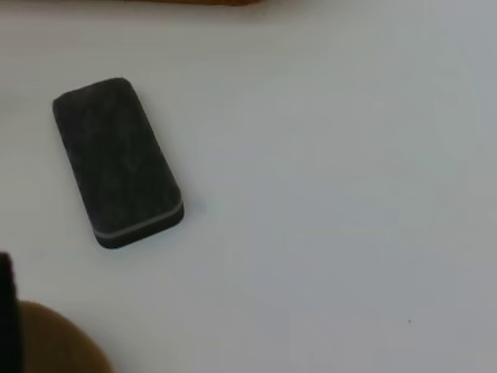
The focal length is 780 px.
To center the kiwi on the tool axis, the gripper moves 10.7 centimeters left and 17.5 centimeters down.
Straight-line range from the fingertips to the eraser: 34.2 centimeters.
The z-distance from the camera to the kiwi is 36.3 centimeters.
